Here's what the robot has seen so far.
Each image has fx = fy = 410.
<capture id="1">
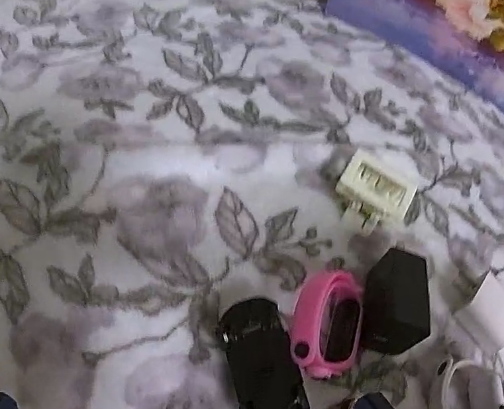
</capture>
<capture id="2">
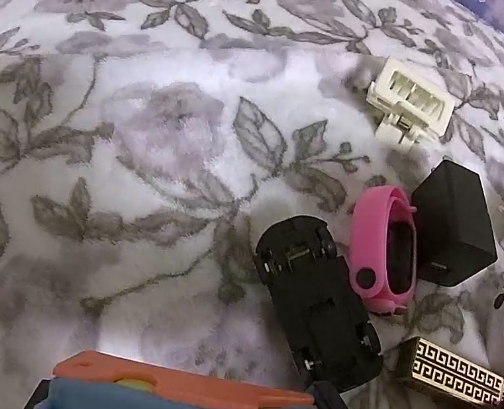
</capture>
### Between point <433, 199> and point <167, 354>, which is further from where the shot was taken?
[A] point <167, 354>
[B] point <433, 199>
[B] point <433, 199>

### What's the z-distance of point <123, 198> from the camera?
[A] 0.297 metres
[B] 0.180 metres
[B] 0.180 metres

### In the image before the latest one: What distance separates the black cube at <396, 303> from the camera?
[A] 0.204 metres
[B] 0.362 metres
[A] 0.204 metres

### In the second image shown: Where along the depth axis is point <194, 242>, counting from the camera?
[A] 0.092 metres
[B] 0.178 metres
[B] 0.178 metres

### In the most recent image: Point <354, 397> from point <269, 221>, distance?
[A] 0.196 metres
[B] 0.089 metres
[B] 0.089 metres

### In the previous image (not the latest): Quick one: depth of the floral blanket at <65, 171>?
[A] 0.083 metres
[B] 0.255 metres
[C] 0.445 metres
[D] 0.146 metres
[B] 0.255 metres

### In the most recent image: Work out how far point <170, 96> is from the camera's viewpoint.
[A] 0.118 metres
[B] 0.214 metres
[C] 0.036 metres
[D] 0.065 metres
[B] 0.214 metres

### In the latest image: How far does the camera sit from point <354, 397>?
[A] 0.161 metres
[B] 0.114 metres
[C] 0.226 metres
[A] 0.161 metres

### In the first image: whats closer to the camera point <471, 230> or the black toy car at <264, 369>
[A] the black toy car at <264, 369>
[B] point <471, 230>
[A] the black toy car at <264, 369>

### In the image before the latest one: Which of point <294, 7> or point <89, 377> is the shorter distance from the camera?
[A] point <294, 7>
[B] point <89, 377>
[B] point <89, 377>

